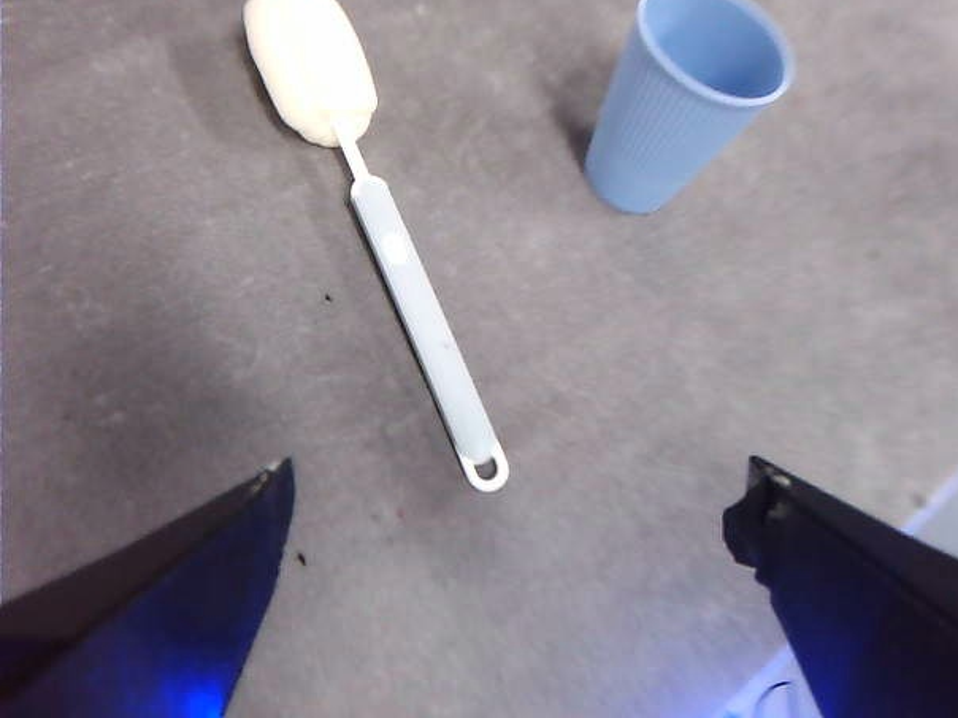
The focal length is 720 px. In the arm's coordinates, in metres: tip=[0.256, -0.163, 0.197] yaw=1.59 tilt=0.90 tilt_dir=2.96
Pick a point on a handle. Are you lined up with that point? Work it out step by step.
Handle: pixel (421, 313)
Spot straight below the gripper: (407, 630)
Error right in the picture ≈ -0.007 m
Error up in the picture ≈ 0.137 m
Picture right, in the arm's axes = (cos(yaw), sin(yaw)) = (cos(1.59), sin(1.59)) = (-0.019, 1.000)
Picture up, in the arm's axes = (-sin(yaw), cos(yaw)) = (-1.000, -0.019)
Move = error right · picture right + error up · picture up = -0.007 · (-0.019, 1.000) + 0.137 · (-1.000, -0.019) = (-0.137, -0.010) m
Target = tip + move = (0.256, -0.163) + (-0.137, -0.010) = (0.119, -0.173) m
Length of the move = √((-0.137)² + (-0.010)²) = 0.137 m
Lined up (within 0.02 m)? 0.137 ≥ 0.02, so no
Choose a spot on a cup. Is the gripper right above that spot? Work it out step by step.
Cup: pixel (706, 61)
Spot straight below the gripper: (407, 630)
Error right in the picture ≈ 0.133 m
Error up in the picture ≈ 0.287 m
Picture right, in the arm's axes = (cos(yaw), sin(yaw)) = (cos(1.59), sin(1.59)) = (-0.019, 1.000)
Picture up, in the arm's axes = (-sin(yaw), cos(yaw)) = (-1.000, -0.019)
Move = error right · picture right + error up · picture up = 0.133 · (-0.019, 1.000) + 0.287 · (-1.000, -0.019) = (-0.290, 0.128) m
Target = tip + move = (0.256, -0.163) + (-0.290, 0.128) = (-0.034, -0.035) m
Length of the move = √((-0.290)² + 0.128²) = 0.317 m
Lined up (within 0.02 m)? 0.317 ≥ 0.02, so no
